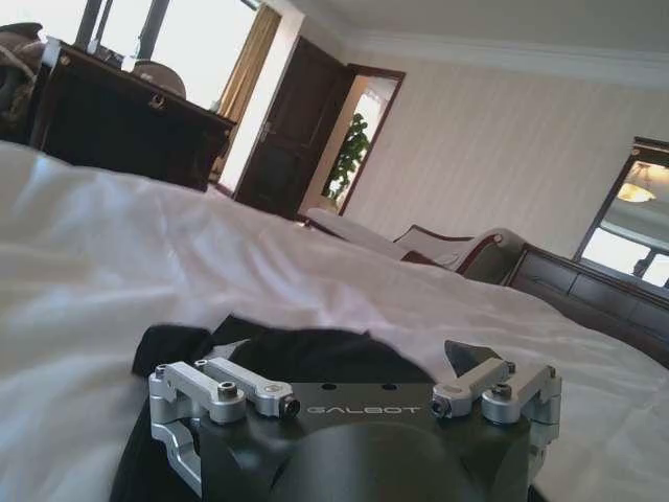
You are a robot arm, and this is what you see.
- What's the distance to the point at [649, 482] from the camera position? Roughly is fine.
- about 0.3 metres
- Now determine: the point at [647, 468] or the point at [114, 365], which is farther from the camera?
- the point at [647, 468]
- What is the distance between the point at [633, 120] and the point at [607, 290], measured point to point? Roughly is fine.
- about 1.4 metres
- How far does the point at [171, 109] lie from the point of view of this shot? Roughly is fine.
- about 2.5 metres
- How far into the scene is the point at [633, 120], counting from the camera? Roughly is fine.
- about 3.0 metres
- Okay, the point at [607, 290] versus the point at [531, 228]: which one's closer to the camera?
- the point at [607, 290]
